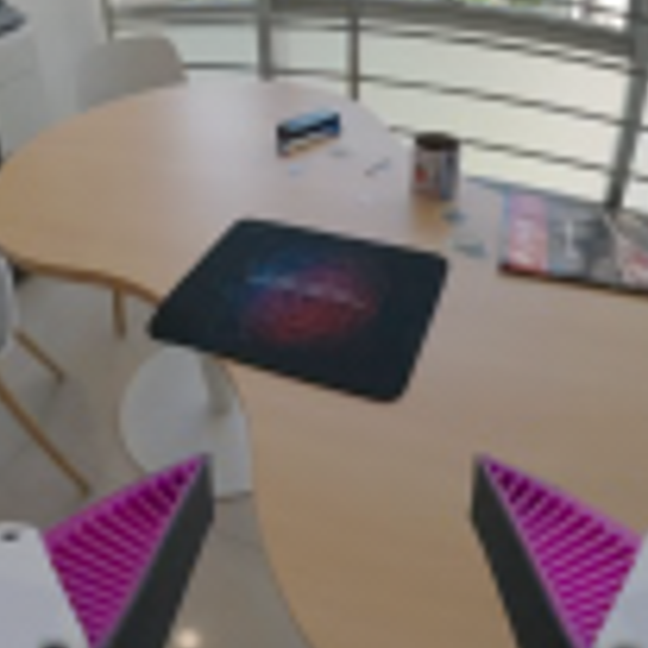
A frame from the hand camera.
Q1. Need to know if the wooden table at x=644, y=412 is further from the camera than the dark mousepad at x=305, y=305.
A1. No

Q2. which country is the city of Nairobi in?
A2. Kenya

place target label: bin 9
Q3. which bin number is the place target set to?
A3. The place target is bin 9.

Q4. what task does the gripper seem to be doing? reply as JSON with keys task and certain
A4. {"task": "possibly handling or moving items on a table", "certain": false}

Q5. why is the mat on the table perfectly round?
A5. It isn't round, it's roughly rectangular with rounded corners.

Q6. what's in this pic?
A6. A gripper's two magenta-ribbed fingers reach toward a curved wooden table with a dark mat, a mug-like cup, a small dark box-like item and a magazine or book on it.

